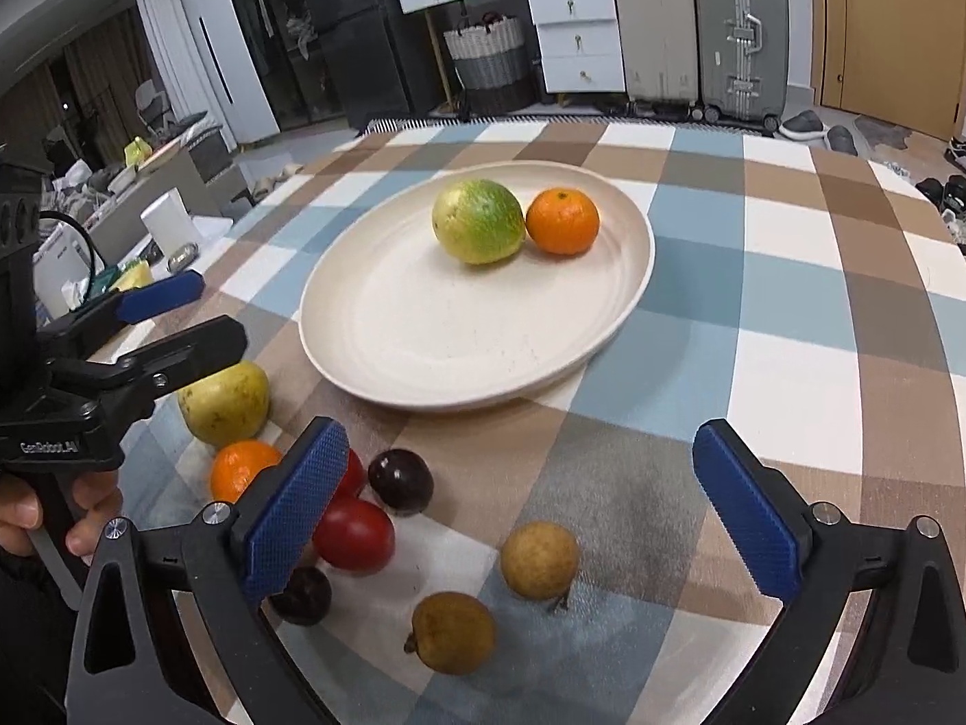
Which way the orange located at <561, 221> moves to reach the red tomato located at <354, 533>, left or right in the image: left.
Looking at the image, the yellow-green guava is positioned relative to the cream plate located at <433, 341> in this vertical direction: up.
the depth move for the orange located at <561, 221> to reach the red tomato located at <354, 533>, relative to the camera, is closer
